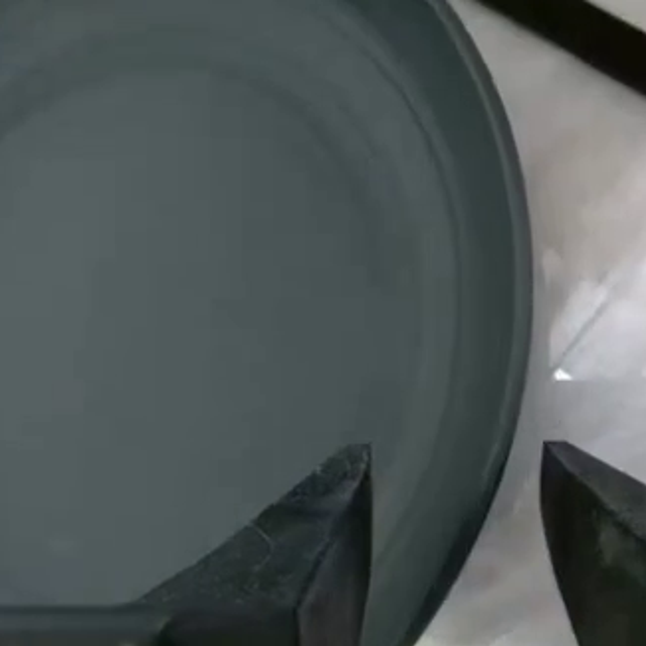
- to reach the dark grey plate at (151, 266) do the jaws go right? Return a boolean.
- False
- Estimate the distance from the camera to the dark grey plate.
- 16.4cm.
